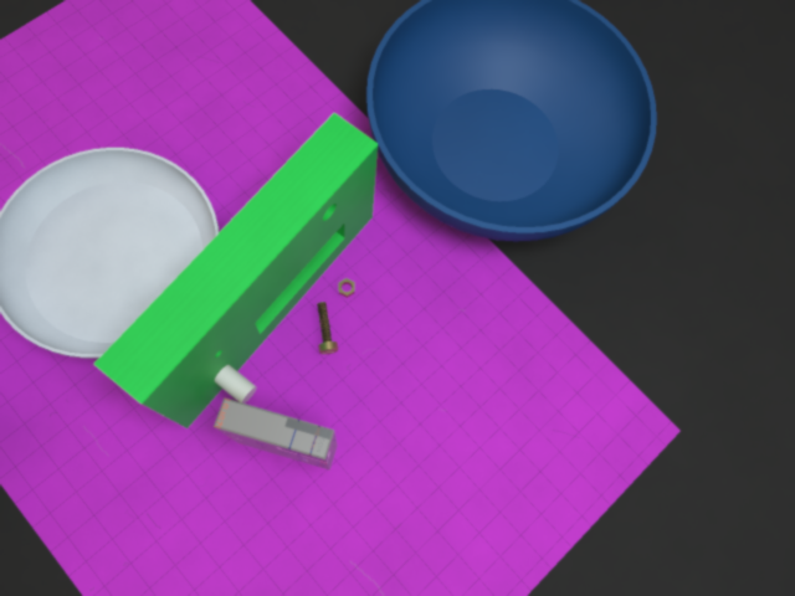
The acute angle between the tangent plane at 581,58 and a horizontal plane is 54 deg.
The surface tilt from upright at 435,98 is 62 deg.
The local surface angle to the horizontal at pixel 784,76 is 0 deg.
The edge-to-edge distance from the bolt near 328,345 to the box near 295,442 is 4.7 centimetres.
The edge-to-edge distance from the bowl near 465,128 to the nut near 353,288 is 6.0 centimetres.
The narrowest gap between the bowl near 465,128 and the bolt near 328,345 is 7.8 centimetres.
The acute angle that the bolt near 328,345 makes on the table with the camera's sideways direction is 80 deg.
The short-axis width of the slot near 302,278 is 2.2 centimetres.
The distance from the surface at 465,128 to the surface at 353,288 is 13.4 centimetres.
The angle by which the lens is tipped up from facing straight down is 18 deg.
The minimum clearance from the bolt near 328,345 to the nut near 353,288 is 1.0 centimetres.
